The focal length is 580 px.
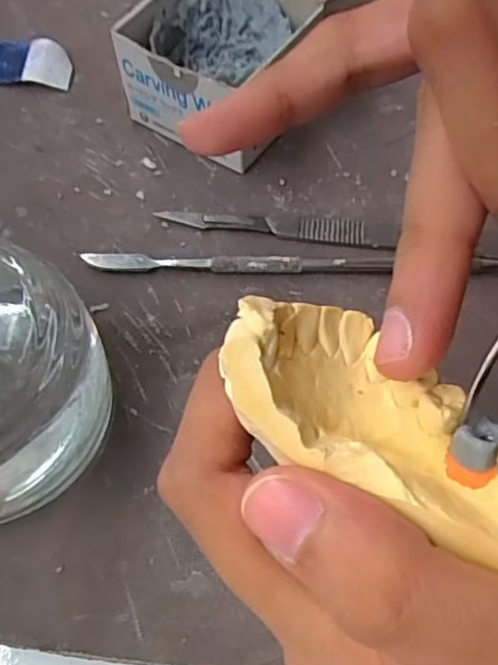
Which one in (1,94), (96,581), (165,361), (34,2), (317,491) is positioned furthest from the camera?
(34,2)

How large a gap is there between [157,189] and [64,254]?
0.04m

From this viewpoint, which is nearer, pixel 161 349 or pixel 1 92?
pixel 161 349

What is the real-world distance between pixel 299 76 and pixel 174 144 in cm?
12.2

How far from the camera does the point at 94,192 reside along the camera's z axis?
0.23 m

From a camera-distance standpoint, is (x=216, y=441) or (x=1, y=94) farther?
(x=1, y=94)

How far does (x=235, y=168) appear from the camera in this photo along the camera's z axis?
22.9cm

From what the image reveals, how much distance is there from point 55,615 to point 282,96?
0.14 m

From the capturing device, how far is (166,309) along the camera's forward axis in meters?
0.20

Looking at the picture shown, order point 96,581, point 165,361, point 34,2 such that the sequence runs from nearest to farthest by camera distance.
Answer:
point 96,581 < point 165,361 < point 34,2

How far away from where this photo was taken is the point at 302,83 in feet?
0.41

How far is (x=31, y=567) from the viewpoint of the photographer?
0.15m

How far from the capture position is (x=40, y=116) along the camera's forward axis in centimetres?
24.5

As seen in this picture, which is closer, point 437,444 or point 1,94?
point 437,444

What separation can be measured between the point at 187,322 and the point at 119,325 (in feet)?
0.07

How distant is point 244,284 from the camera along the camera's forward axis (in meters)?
0.20

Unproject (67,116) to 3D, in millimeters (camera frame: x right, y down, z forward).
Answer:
(-72, -84, 245)

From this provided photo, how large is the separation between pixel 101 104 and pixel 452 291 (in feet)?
0.65

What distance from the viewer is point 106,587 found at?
0.15 meters

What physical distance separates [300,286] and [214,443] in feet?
0.36

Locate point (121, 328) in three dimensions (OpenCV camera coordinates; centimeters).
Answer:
(-4.2, -0.1, 19.4)

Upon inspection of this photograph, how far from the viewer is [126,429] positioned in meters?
0.18

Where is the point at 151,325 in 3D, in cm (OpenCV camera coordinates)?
(-3.2, -0.1, 19.5)
